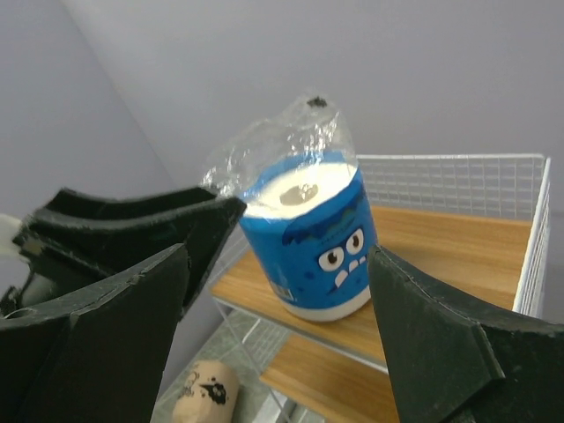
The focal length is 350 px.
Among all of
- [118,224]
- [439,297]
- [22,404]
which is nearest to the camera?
[22,404]

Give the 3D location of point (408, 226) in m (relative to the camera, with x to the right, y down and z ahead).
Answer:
(0.131, 0.018, 0.379)

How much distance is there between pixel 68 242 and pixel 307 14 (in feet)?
1.179

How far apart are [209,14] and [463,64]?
1.106 feet

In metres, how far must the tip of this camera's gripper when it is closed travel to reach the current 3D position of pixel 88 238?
0.110

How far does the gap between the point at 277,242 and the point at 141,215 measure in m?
0.111

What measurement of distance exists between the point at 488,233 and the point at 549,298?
0.804ft

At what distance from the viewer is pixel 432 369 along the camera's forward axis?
0.262 feet

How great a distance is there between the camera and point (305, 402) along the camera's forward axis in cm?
42.5

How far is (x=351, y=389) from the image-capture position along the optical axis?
1.370ft

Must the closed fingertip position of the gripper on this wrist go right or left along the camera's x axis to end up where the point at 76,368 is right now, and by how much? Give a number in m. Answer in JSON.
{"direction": "left", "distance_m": 0.040}

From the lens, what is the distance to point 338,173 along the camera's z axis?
11.00 inches

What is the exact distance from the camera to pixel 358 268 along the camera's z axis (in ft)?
0.941

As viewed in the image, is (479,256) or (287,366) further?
(287,366)

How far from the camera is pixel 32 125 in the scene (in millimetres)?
601

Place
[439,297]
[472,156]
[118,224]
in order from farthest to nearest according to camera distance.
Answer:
[472,156] → [118,224] → [439,297]

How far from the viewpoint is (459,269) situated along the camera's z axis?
0.308 meters

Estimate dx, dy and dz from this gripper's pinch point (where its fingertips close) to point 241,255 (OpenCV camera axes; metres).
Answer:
(-0.053, 0.038, 0.284)

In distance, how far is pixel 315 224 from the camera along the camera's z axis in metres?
0.253

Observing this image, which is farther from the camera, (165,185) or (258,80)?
(165,185)

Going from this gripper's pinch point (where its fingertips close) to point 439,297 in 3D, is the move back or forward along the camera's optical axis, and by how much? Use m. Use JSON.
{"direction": "back", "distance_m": 0.062}

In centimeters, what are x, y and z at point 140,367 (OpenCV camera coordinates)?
(-4.4, 4.7, 10.2)

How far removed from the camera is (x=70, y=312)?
0.075 m

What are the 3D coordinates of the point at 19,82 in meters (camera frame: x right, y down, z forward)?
(-0.457, -0.217, 0.583)

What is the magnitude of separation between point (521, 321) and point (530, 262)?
187mm

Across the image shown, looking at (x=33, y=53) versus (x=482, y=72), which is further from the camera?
(x=33, y=53)
